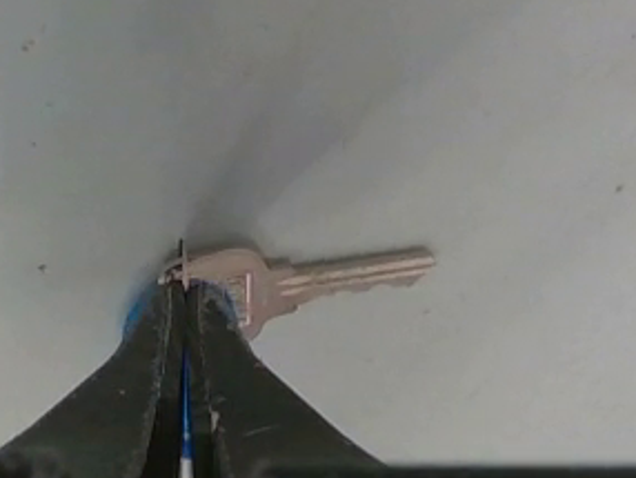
Depth to the spot at pixel 159,107, please.
Answer: 138mm.
From where this photo was taken, how far away is the spot at pixel 114,136?
Answer: 139mm.
What's the straight distance from the spot at pixel 101,239 over to the spot at pixel 114,136?
Answer: 21mm.
what is distance of the spot at pixel 603,116 to the camera
Answer: 166mm.
How far off is the spot at pixel 12,52 from whoever took this picture?
Answer: 126mm.
Depth reading at the spot at pixel 619,138?
Answer: 170mm.
